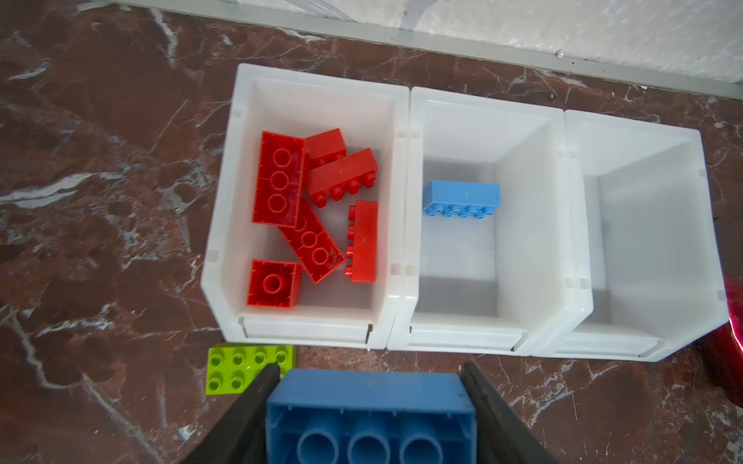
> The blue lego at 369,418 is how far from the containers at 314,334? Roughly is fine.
Around 12cm, point to point.
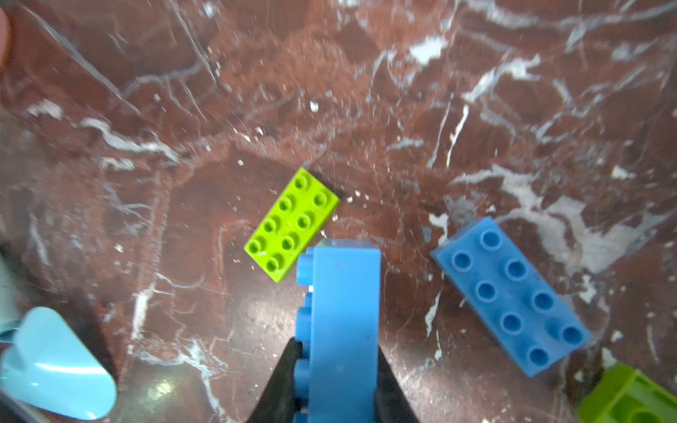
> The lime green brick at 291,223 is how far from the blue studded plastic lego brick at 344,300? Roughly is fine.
Around 9cm, point to point.
